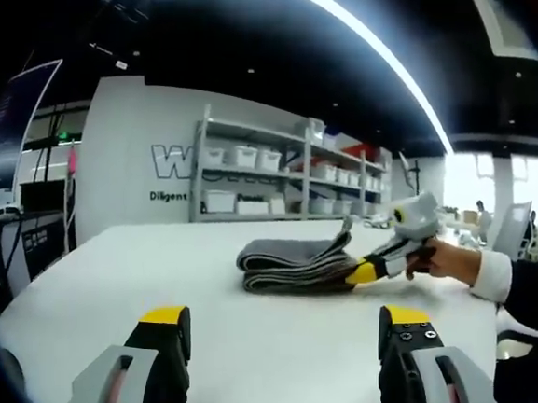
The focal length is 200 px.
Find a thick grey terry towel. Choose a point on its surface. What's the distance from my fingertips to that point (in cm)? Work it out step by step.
Where the fingertips would meet: pixel (277, 297), depth ≈ 12.4 cm
Thick grey terry towel: pixel (284, 266), depth ≈ 28.8 cm
Ahead = object depth - fingertip depth = 28.8 - 12.4 = 16.4 cm
Right of the fingertips ≈ 0.8 cm
Down from the fingertips ≈ 1.6 cm
Total distance = sqrt(ahead^2 + right^2 + down^2) = sqrt(16.4^2 + 0.8^2 + 1.6^2) = 16.5 cm
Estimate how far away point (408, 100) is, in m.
2.593
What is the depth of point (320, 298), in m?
0.268
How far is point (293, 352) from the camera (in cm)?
15.4
